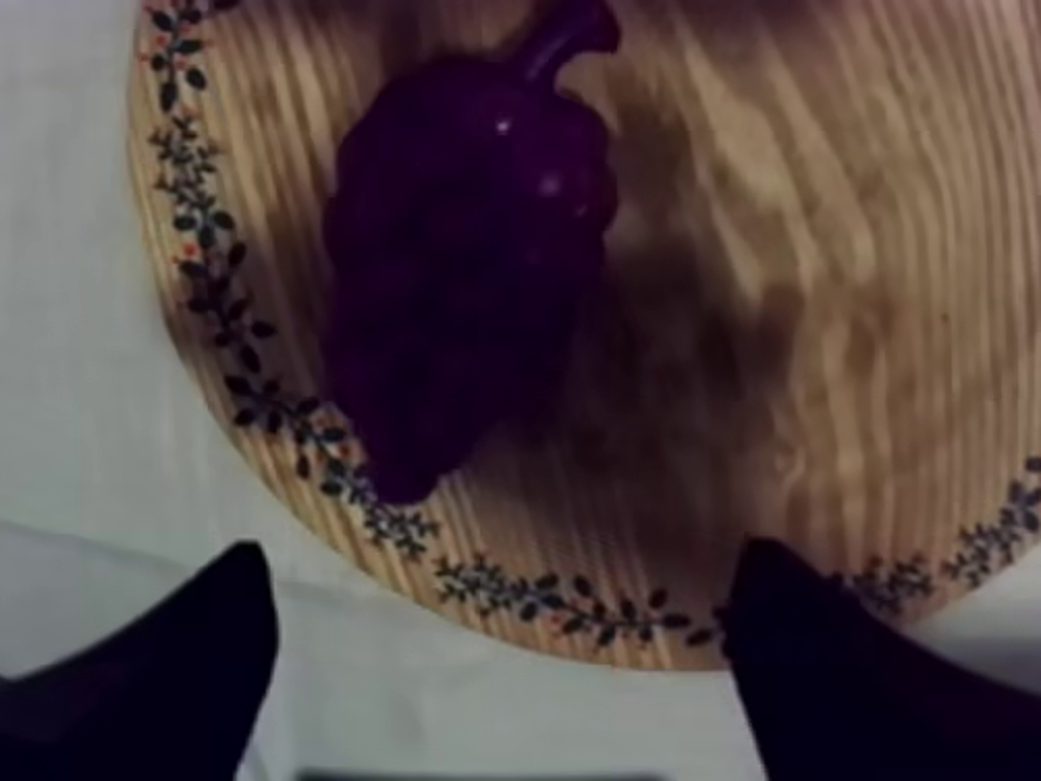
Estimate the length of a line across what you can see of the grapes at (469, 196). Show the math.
Actual size ≈ 9.4 cm
Edge pixels: (465, 459), (472, 54)
Apparent size = √((472 − 465)² + (459 − 54)²) = 405 px
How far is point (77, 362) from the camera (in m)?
0.244
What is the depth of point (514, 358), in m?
0.179
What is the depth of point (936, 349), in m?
0.202
